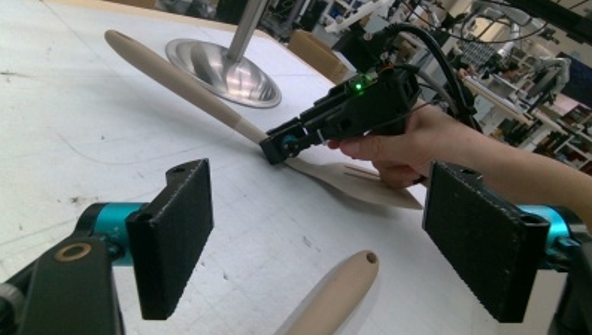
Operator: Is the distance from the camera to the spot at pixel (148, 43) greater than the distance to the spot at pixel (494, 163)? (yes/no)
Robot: Yes
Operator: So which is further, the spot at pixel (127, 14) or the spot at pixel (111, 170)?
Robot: The spot at pixel (127, 14)
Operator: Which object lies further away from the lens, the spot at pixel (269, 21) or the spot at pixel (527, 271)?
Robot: The spot at pixel (269, 21)
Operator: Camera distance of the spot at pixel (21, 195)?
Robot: 154 millimeters
